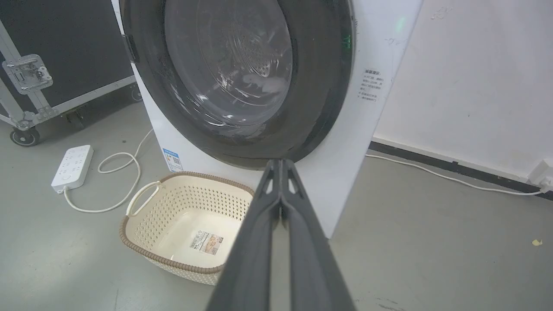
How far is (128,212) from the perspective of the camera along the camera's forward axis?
0.50 m

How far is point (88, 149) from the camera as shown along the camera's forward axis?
2.898ft

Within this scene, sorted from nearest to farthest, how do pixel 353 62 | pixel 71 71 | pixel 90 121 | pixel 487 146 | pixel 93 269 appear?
pixel 353 62
pixel 93 269
pixel 487 146
pixel 71 71
pixel 90 121

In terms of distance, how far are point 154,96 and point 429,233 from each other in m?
0.89

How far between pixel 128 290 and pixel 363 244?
635mm

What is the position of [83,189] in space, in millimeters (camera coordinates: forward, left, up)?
(748, 691, -129)

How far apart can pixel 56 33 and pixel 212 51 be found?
2.780ft

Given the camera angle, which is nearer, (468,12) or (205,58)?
(205,58)

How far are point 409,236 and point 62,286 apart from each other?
3.166ft

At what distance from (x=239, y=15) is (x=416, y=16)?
0.928ft

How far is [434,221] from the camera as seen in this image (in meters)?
0.68

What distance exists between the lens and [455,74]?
2.238 feet

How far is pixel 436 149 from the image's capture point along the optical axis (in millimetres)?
841

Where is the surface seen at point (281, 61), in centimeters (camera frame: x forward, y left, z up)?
(39.2, -1.4, 17.2)

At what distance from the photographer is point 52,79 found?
83.1 centimetres

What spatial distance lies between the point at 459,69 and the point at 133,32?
3.086ft

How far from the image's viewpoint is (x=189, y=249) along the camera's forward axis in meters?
0.59

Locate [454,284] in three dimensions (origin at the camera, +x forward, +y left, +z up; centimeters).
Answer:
(53.3, -47.9, -34.8)

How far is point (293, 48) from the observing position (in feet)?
1.03

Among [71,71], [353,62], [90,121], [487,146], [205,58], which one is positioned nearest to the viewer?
[353,62]

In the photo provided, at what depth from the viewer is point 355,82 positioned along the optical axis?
0.33 meters

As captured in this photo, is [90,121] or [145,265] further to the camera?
[90,121]

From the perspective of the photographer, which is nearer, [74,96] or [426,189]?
[426,189]
